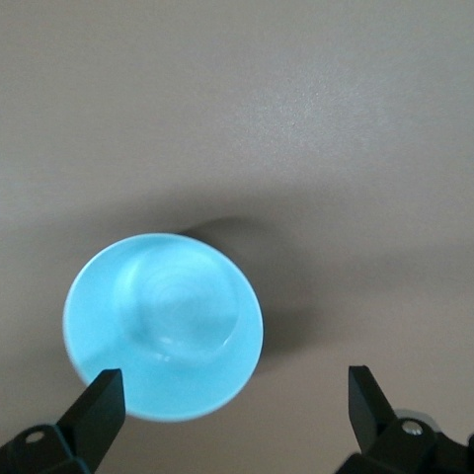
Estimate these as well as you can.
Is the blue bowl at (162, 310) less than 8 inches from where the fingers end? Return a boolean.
true

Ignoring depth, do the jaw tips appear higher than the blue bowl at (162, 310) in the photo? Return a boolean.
false

